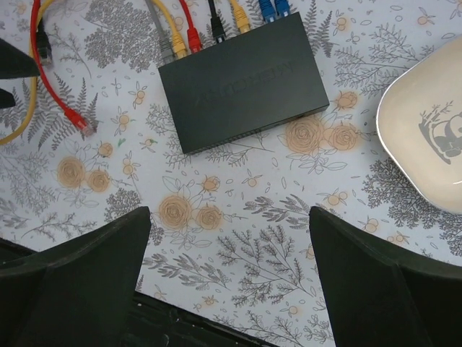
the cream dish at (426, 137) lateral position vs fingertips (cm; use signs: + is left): -19.8
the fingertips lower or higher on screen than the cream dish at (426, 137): lower
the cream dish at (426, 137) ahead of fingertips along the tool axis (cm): 13.3
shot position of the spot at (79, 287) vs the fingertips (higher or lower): lower
